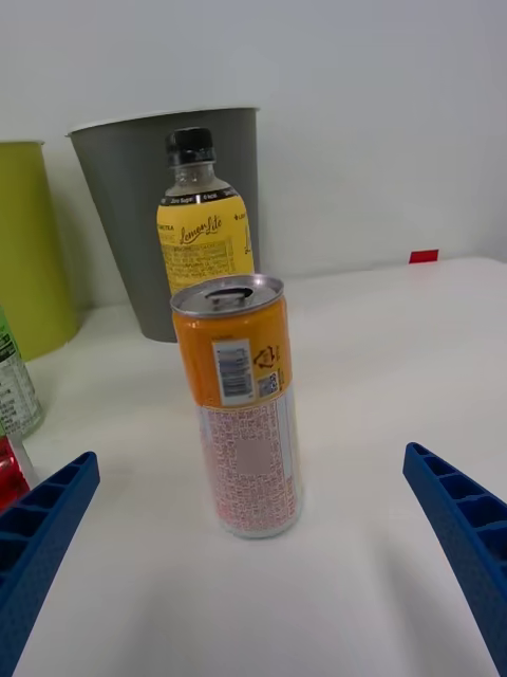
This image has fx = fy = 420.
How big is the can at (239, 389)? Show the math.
True size ≈ 13.9 cm
Edge pixels: (225, 277), (259, 537)
Apparent size = √((259 - 225)² + (537 - 277)²) = 262 px
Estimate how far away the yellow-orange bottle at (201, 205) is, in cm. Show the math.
True size ≈ 5.7 cm
Edge pixels: (157, 215), (240, 197)
Apparent size = √((240 - 157)² + (215 - 197)²) = 85 px
Depth = focal length · true size / apparent size = 420 · 5.7 / 85 = 28.2 cm
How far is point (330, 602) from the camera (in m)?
0.188
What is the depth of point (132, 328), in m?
0.531
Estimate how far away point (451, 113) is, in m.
0.557
